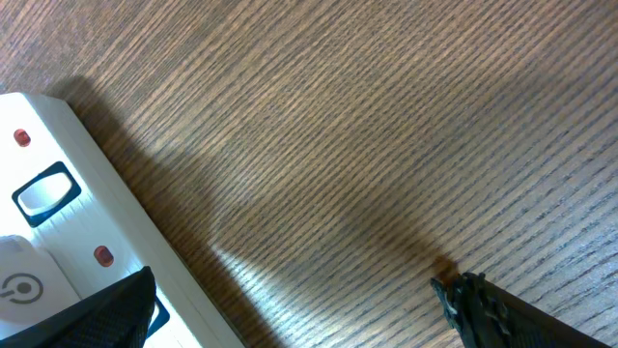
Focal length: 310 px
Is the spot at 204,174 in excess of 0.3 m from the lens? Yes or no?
no
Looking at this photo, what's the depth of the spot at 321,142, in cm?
10.8 cm
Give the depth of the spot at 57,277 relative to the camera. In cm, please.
9.6 cm
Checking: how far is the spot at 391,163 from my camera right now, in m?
0.103 m
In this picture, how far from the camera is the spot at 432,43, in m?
0.098 m
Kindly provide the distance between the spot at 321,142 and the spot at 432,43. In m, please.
0.047 m
